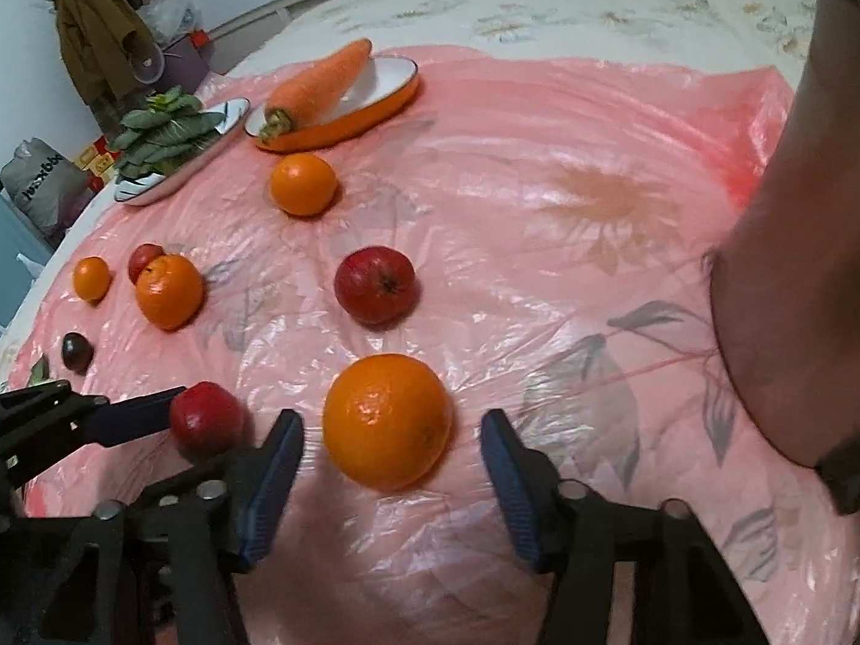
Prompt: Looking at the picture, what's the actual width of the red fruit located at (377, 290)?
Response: ~3.3cm.

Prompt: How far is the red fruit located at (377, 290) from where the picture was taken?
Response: ~14.7cm.

